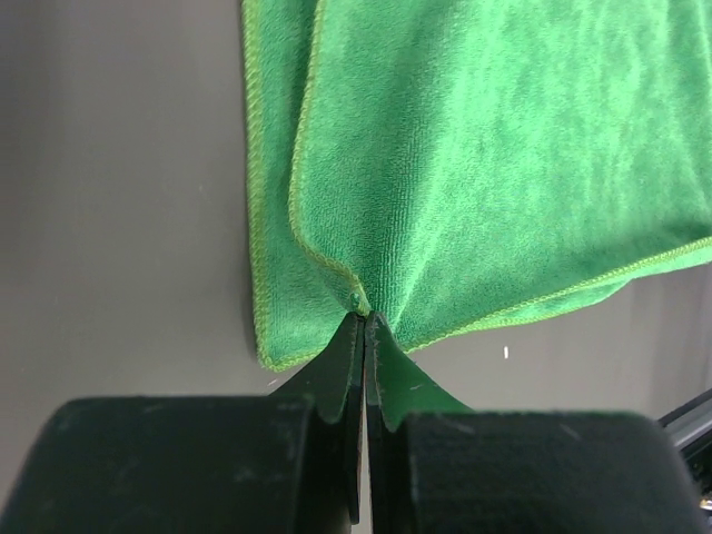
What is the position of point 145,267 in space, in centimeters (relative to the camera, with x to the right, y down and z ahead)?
(-7.6, 0.0, 15.1)

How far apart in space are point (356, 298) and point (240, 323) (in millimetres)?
53

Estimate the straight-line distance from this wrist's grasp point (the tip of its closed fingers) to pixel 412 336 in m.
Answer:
0.052

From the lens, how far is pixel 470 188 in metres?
0.207

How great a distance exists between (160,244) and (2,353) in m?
0.058

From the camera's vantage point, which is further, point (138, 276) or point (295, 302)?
point (295, 302)

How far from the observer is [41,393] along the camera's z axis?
0.470 feet

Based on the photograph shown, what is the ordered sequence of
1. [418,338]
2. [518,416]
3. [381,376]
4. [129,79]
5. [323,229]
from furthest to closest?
1. [418,338]
2. [323,229]
3. [129,79]
4. [381,376]
5. [518,416]

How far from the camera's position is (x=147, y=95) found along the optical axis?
14.0cm

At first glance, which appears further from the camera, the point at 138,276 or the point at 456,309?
the point at 456,309

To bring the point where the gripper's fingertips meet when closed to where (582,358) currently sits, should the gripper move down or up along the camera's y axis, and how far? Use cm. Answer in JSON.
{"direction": "down", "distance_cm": 4.4}

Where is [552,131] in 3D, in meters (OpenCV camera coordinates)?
(0.102, -0.073, 0.232)

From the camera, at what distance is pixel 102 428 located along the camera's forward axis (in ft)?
0.107

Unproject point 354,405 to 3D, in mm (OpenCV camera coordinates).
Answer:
(-1, 25, 77)

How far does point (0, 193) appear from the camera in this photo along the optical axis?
12.7 cm

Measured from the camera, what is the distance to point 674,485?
0.030 meters

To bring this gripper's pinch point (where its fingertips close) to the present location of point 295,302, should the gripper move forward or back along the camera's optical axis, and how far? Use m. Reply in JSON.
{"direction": "forward", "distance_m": 0.029}

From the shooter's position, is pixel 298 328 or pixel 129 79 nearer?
pixel 129 79

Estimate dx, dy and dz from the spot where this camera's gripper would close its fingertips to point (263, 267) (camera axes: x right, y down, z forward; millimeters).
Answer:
(-40, -19, 21)

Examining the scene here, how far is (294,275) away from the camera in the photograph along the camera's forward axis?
17.6cm

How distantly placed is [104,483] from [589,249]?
27.1 cm

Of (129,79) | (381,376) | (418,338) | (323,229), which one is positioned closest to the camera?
(381,376)

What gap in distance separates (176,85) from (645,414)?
1.380 feet

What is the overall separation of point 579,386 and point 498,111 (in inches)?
8.07

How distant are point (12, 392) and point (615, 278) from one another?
0.284 metres

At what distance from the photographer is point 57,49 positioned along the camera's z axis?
127mm

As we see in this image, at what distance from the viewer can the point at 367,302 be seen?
0.494 ft
